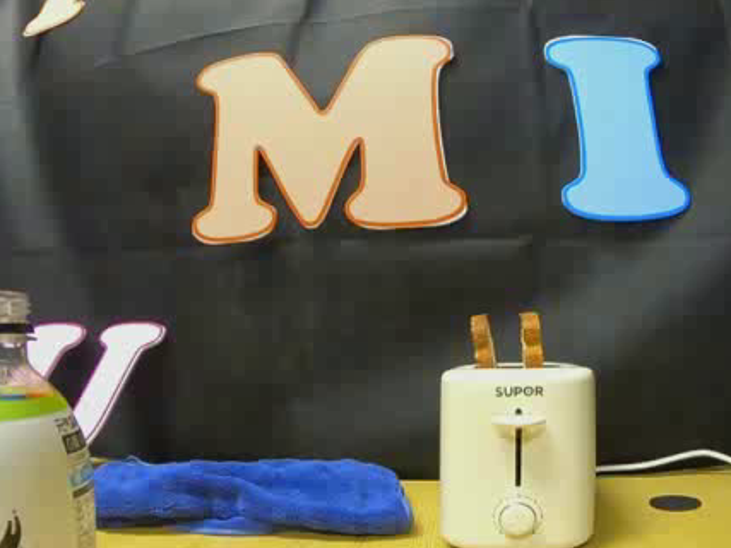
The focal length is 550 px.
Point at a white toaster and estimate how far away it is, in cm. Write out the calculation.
Position in the image: (517, 411)
Edge pixels: (440, 458), (594, 458)
Size in the image = 594 - 440 = 154 px
True size ≈ 12.2 cm
Distance from the camera = focal length * true size / size in the image = 550 * 12.2 / 154 = 43.6 cm
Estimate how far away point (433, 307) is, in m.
0.702
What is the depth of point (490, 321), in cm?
68.9
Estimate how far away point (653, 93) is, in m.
0.616
